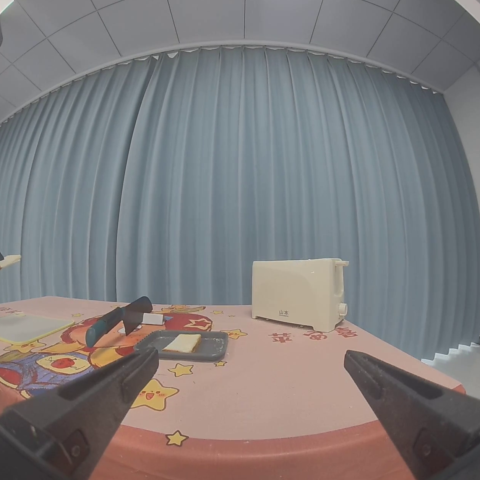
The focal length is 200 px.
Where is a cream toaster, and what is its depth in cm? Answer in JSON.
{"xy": [302, 292], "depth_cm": 43.7}
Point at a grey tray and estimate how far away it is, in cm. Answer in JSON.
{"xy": [213, 345], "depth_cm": 34.5}
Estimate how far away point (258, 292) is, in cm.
52.4
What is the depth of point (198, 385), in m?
0.22
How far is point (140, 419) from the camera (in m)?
0.15
